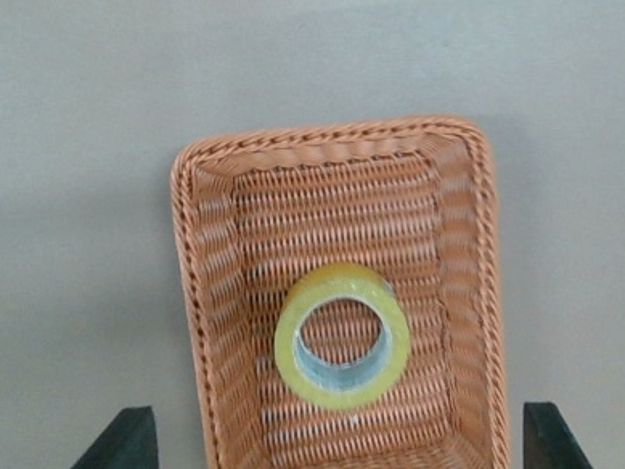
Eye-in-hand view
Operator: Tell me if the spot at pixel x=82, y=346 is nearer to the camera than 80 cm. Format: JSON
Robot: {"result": true}
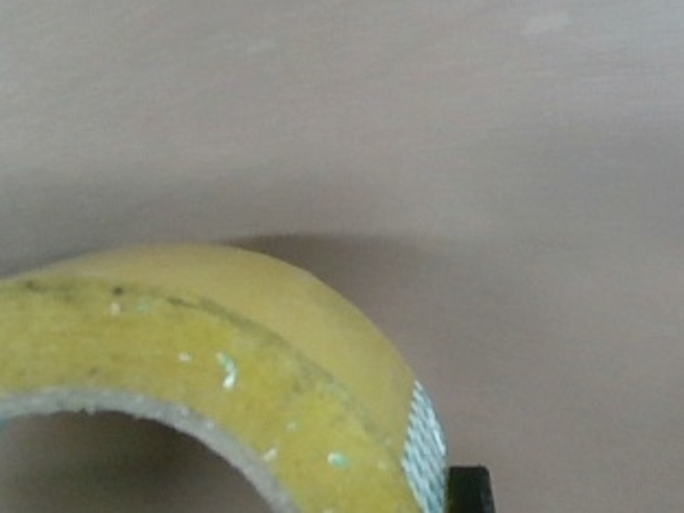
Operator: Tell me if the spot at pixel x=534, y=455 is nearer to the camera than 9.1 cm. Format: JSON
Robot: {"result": false}
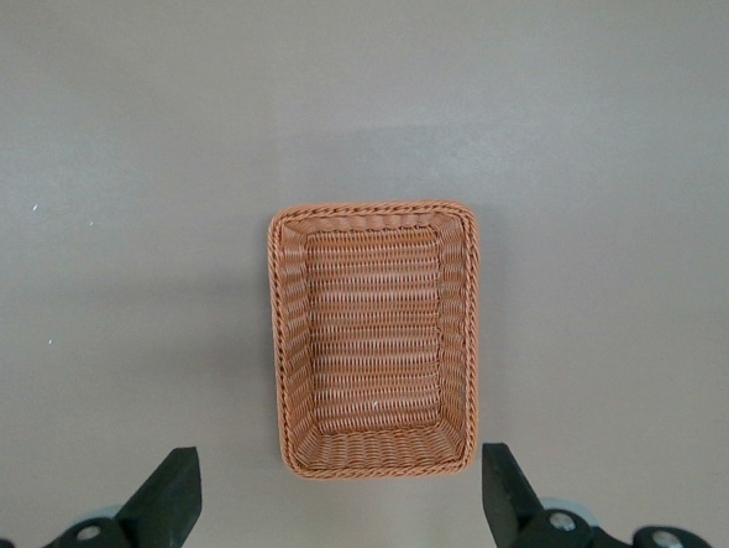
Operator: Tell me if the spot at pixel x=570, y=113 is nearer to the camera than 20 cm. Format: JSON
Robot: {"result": false}
